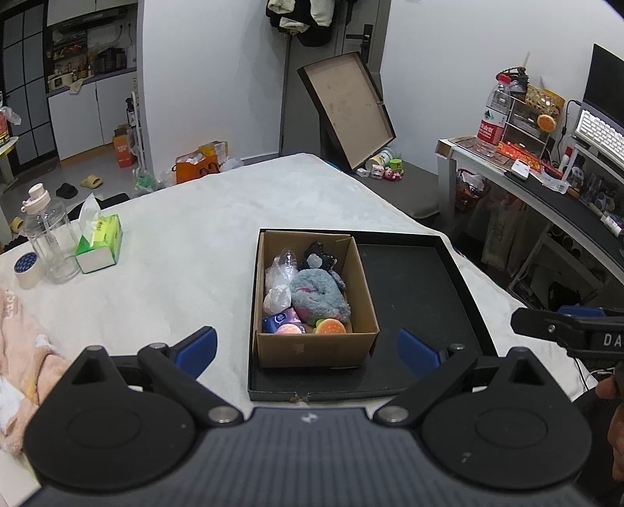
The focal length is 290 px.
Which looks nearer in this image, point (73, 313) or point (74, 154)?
point (73, 313)

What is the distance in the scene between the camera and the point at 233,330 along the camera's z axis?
44.9cm

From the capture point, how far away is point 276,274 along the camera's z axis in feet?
1.55

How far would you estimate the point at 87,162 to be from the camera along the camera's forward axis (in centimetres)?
190.3

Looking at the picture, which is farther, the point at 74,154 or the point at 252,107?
the point at 74,154

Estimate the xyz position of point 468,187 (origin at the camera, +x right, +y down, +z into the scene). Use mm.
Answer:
(593, -269, 925)

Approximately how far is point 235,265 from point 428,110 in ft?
3.36

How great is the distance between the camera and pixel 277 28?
1378 millimetres

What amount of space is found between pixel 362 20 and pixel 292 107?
2.635 ft

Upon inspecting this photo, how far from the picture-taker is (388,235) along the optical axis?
2.051 feet

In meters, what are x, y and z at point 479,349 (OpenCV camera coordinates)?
(0.318, 0.166, 0.449)

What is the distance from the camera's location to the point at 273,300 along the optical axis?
16.63 inches

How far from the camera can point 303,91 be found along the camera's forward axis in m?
1.60

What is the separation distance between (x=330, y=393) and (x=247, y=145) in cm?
180.2

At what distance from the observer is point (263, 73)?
1570mm

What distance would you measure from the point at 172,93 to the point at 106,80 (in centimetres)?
125.9

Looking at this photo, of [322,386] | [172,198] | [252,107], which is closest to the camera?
[322,386]

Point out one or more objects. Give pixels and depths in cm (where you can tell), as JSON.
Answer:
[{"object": "black tray", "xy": [413, 288], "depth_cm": 55.2}, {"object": "brown cardboard box", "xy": [315, 347], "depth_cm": 35.4}, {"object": "pink towel", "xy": [20, 362]}, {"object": "desk", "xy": [546, 195], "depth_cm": 48.1}, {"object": "tape roll", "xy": [25, 268]}, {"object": "green tissue box", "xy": [99, 243], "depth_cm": 50.6}]
